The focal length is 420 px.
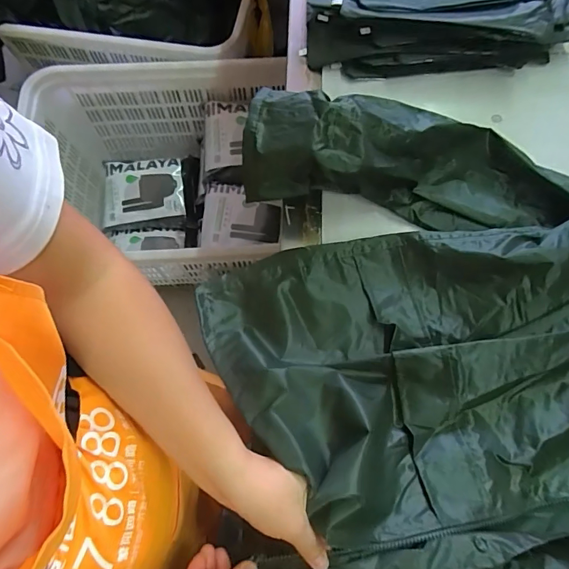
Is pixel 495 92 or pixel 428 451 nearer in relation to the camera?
pixel 428 451

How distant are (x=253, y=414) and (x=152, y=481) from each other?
0.321ft

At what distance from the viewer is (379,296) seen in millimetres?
473

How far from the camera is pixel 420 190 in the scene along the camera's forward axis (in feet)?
1.641

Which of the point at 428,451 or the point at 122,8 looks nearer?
the point at 428,451

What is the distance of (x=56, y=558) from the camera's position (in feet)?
0.866

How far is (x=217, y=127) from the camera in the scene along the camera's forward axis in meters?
1.199

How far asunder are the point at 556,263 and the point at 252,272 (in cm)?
33.0

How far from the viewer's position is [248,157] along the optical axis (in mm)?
457

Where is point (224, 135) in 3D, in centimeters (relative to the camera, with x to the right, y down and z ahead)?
(-17.2, -42.9, 120.0)

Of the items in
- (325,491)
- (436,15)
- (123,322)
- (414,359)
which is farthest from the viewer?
(436,15)

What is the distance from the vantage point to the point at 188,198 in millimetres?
1302

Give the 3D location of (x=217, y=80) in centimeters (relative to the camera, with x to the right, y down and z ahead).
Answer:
(-18.4, -56.4, 115.4)

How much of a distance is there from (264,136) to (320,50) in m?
0.232

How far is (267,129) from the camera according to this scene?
1.474 ft

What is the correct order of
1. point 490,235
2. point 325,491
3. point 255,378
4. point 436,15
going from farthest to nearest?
point 436,15, point 490,235, point 255,378, point 325,491

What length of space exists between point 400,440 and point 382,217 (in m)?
0.258

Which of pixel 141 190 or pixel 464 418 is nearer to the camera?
pixel 464 418

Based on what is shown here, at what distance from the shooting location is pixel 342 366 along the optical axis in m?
0.433

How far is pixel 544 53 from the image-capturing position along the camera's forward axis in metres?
0.580

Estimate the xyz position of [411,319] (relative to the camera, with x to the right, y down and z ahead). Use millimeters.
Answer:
(141, 39, 467)

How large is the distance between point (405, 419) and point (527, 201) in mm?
315

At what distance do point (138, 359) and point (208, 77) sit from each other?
40.47 inches
